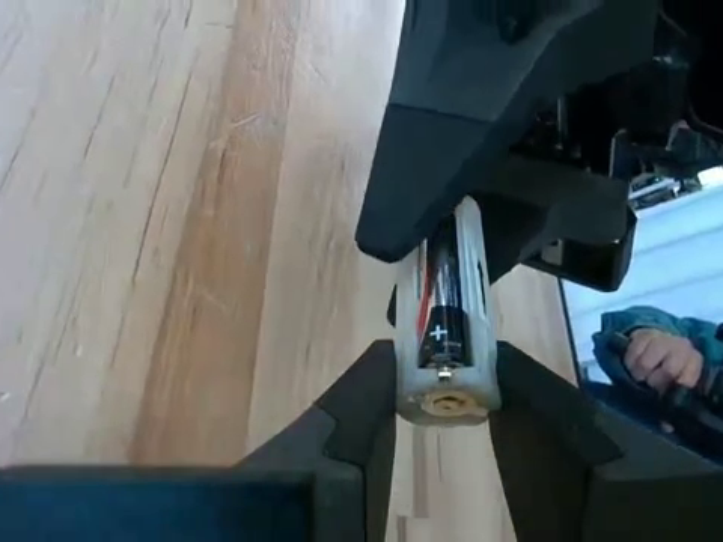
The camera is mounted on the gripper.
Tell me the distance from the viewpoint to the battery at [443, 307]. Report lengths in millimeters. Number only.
103
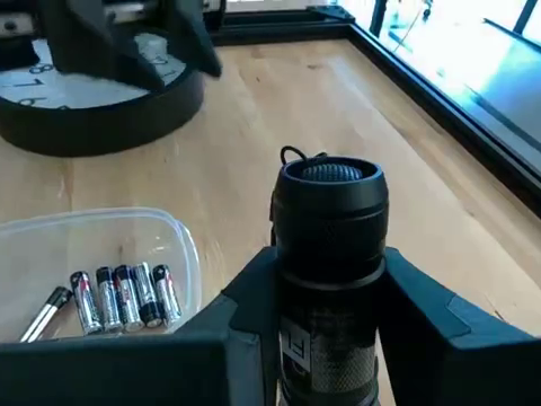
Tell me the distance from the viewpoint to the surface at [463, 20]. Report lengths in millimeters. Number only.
3047
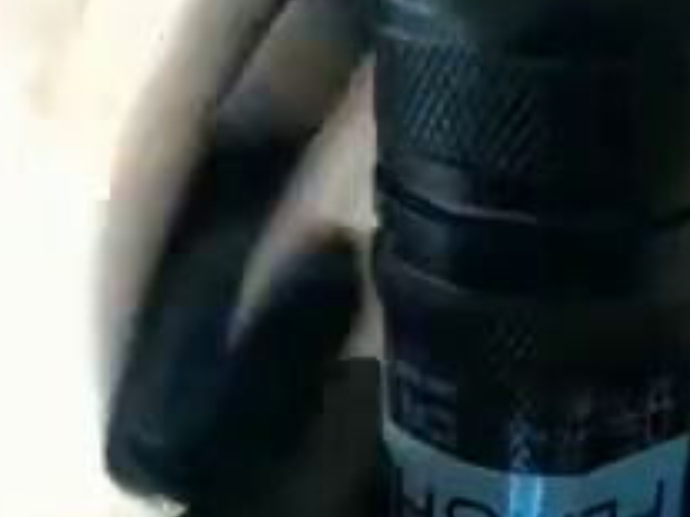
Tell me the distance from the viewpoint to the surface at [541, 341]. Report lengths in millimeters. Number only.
74
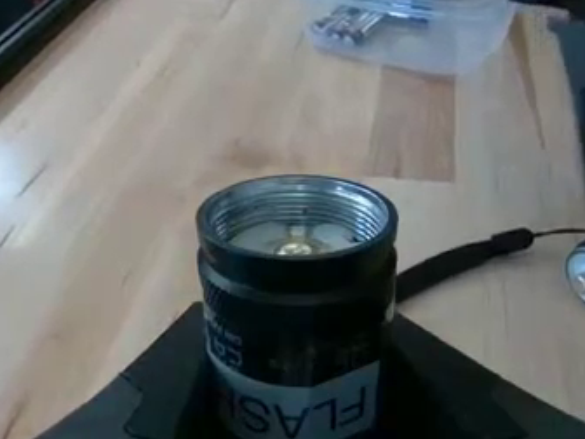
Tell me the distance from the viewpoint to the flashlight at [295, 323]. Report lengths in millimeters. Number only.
69
